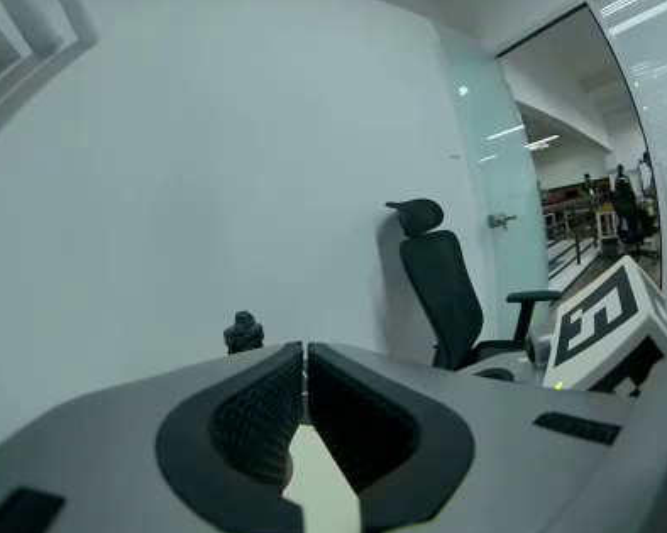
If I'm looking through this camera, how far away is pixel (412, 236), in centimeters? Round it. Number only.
106

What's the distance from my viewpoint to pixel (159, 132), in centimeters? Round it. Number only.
74

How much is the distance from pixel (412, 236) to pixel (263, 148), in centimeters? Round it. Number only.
72

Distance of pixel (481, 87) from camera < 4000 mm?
yes

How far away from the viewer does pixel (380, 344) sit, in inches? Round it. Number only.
47

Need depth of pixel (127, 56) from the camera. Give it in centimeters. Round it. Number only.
63

